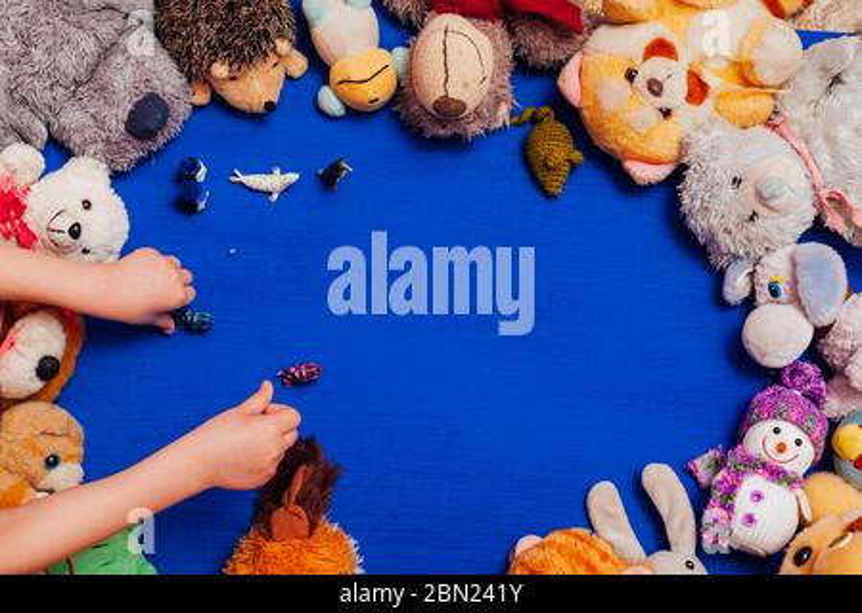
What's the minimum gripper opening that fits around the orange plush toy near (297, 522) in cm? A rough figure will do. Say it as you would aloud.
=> twelve centimetres
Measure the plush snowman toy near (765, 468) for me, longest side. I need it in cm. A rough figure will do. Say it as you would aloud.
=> eighteen centimetres
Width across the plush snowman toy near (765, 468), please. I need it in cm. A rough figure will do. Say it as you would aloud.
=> ten centimetres
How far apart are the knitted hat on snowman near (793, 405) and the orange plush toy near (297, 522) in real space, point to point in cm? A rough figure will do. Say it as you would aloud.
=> forty-six centimetres
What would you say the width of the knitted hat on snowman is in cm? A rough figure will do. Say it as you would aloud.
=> six centimetres
